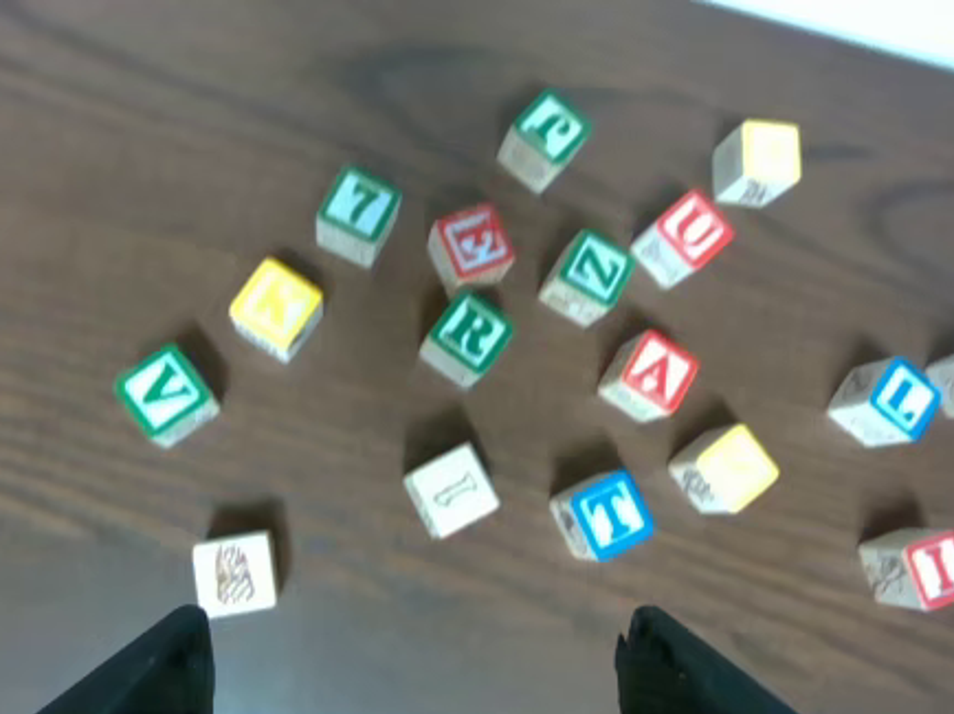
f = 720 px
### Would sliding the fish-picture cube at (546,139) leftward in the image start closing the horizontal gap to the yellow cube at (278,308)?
yes

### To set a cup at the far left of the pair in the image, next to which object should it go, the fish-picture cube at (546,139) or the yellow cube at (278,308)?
the yellow cube

